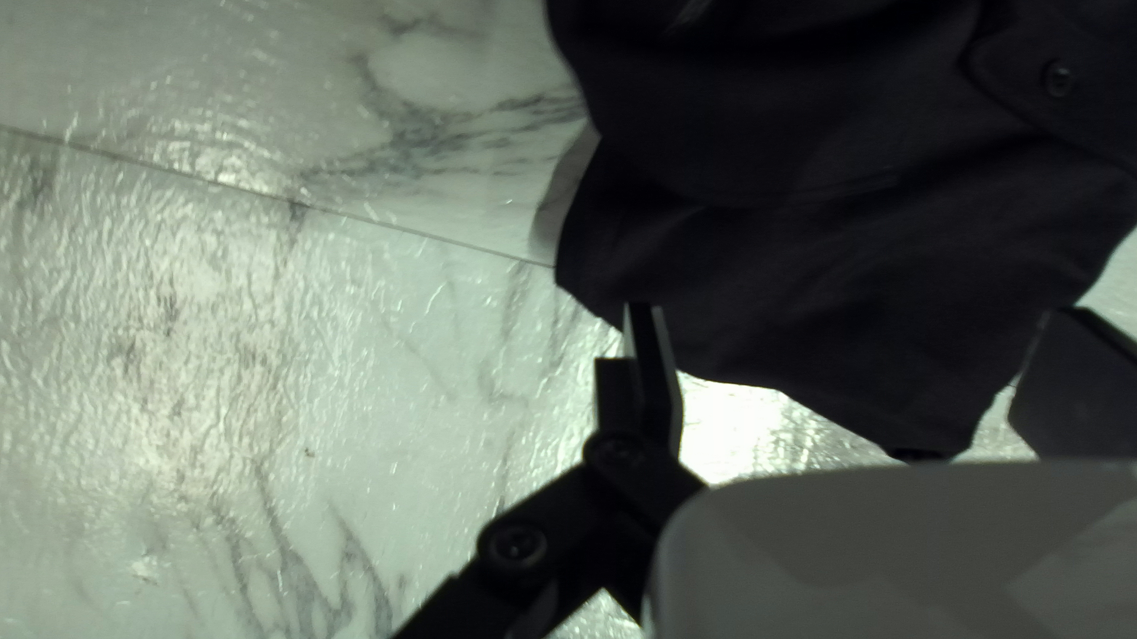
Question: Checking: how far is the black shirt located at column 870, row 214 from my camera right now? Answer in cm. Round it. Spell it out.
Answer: twenty-four centimetres

